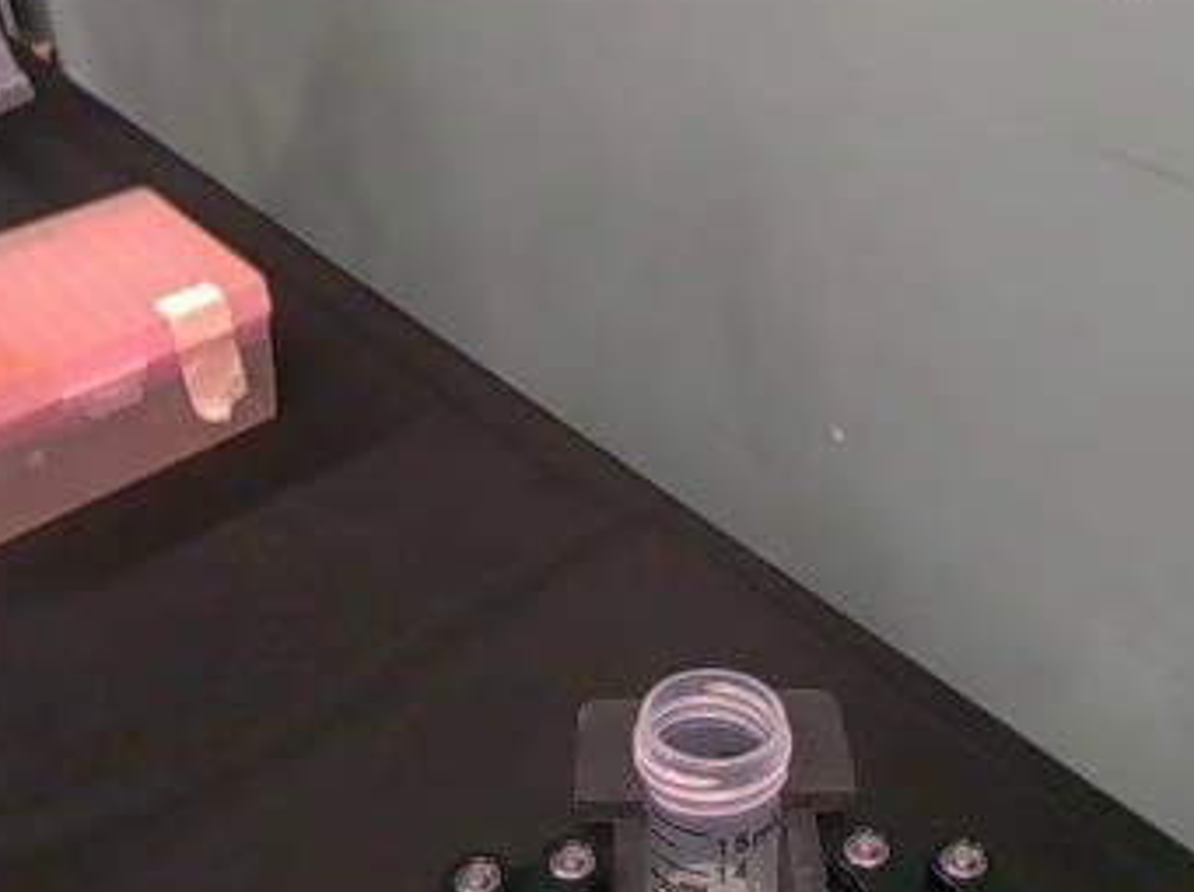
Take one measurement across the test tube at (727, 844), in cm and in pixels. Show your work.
Real size ≈ 1.3 cm
Edge pixels: (649, 844), (775, 844)
Apparent size = 775 - 649 = 126 px
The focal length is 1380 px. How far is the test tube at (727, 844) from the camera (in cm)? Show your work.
Depth = focal length * real size / apparent size = 1380 * 1.3 / 126 = 14.2 cm
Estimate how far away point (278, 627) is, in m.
0.388
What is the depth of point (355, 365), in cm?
48.4
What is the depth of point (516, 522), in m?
0.424
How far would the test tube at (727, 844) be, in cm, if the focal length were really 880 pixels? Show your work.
Depth = focal length * real size / apparent size = 880 * 1.3 / 126 = 9.1 cm
